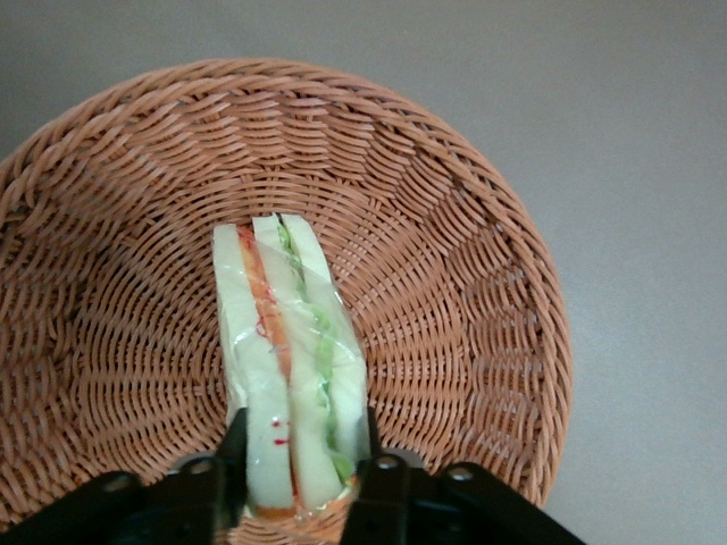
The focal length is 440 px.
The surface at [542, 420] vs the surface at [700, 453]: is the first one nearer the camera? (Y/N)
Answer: Y.
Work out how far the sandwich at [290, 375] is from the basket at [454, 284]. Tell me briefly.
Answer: It comes to 125 mm.
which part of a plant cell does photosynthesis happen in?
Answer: the chloroplast
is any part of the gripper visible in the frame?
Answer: Yes, its black jaws show at the bottom edge.
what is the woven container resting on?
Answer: a plain grey surface
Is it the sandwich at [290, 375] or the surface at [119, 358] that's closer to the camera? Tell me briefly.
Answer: The nearer one is the sandwich at [290, 375].
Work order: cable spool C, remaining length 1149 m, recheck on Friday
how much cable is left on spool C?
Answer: Spool C has 1149 m left.
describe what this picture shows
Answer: A black gripper is at a sandwich in clear wrap that sits in a round woven basket on a plain grey surface.
